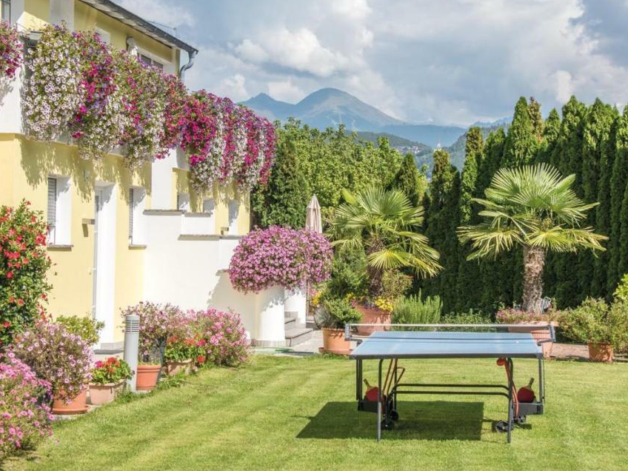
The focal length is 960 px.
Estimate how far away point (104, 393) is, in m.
11.336
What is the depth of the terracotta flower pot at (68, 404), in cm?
1058.6
